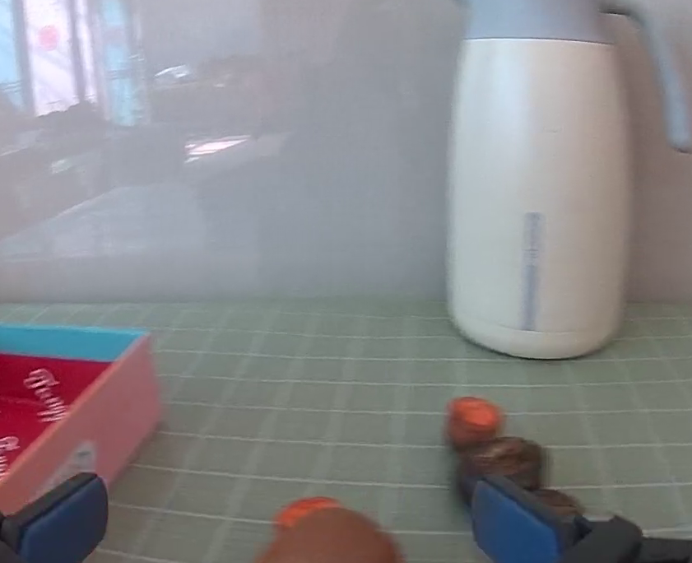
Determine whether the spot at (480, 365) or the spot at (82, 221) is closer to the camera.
The spot at (480, 365)
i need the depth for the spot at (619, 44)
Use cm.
42.9 cm
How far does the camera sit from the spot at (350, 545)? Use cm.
19.0 cm
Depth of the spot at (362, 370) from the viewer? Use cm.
39.7 cm
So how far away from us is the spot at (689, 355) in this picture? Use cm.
38.2 cm
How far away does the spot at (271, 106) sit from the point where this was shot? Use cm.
49.8 cm
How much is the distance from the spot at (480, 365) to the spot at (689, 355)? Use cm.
15.5 cm
